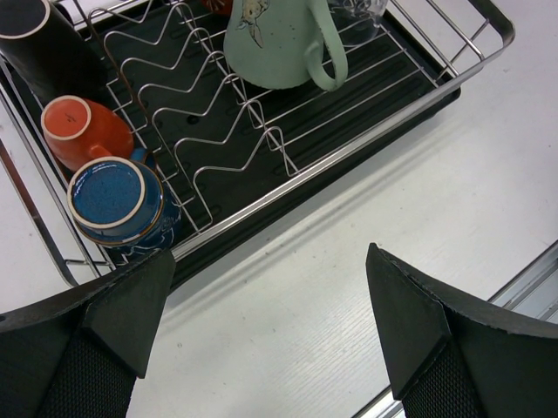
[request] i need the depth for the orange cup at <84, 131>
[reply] The orange cup at <84, 131> is at a depth of 26.2cm.
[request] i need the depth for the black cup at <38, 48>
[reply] The black cup at <38, 48> is at a depth of 26.5cm.
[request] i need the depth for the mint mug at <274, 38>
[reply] The mint mug at <274, 38> is at a depth of 30.0cm.
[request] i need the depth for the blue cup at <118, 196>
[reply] The blue cup at <118, 196> is at a depth of 22.2cm.
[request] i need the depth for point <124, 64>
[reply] Point <124, 64> is at a depth of 37.6cm.
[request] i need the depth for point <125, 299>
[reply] Point <125, 299> is at a depth of 10.2cm.
